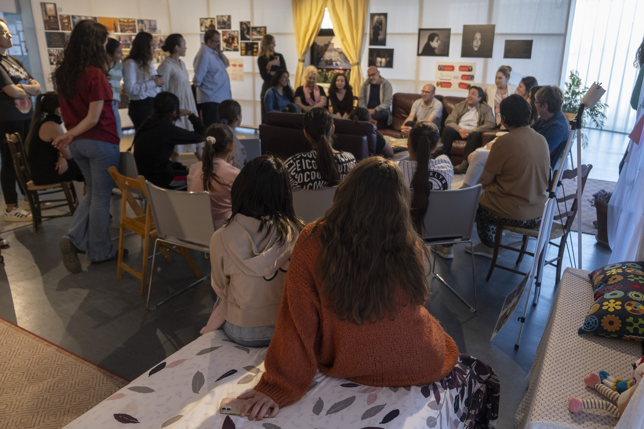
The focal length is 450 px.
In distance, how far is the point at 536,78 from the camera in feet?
22.1

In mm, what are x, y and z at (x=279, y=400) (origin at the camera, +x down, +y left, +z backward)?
(574, 130, -1399)

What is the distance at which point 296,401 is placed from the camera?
56.4 inches

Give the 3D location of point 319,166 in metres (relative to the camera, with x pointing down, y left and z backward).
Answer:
(-0.31, 0.02, -2.92)

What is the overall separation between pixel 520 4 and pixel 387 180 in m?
6.58

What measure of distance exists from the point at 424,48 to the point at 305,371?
712cm

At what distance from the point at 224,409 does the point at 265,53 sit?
662cm

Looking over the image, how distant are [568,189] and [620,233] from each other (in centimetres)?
309

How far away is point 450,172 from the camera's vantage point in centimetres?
299

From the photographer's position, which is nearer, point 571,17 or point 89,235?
point 89,235

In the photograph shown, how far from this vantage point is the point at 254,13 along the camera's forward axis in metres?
9.05

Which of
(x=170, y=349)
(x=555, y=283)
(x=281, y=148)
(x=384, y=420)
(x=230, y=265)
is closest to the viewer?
(x=384, y=420)

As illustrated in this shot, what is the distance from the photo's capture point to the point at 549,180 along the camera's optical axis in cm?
334

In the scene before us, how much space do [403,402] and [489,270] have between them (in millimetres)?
2158

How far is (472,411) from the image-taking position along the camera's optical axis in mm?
1660

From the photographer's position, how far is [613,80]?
29.3 ft

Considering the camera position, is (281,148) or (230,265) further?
(281,148)

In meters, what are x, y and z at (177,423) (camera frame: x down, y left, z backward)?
(0.62, 0.43, -1.34)

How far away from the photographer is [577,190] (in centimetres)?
266

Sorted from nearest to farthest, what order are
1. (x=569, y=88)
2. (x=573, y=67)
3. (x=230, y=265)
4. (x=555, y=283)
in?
(x=230, y=265)
(x=555, y=283)
(x=569, y=88)
(x=573, y=67)

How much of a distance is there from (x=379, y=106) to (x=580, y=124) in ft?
15.5

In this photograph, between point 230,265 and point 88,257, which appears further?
point 88,257

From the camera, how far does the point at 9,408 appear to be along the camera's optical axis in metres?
2.15
